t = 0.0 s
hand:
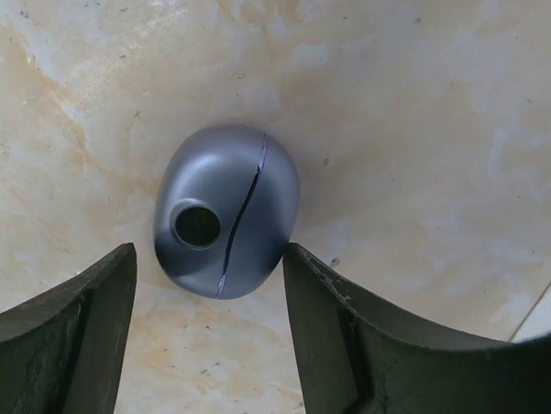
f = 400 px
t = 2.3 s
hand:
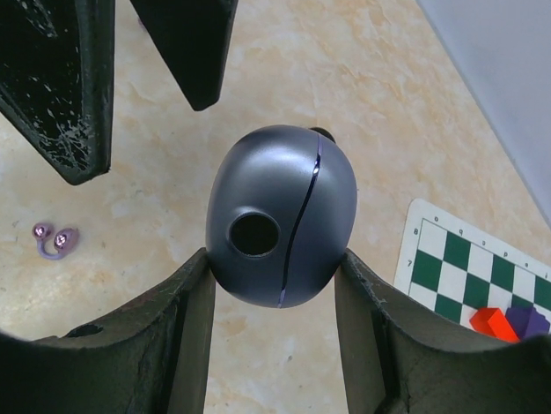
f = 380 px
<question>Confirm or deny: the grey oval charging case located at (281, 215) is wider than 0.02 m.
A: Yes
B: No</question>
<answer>A: Yes</answer>
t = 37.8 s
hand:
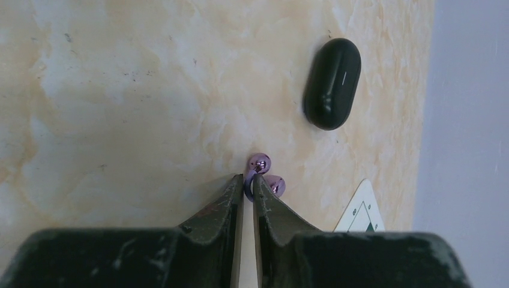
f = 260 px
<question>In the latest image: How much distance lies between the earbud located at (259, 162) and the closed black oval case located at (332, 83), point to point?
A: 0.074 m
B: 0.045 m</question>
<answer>A: 0.074 m</answer>
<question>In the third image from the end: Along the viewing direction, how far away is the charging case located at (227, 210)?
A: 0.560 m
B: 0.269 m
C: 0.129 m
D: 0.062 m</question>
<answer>C: 0.129 m</answer>
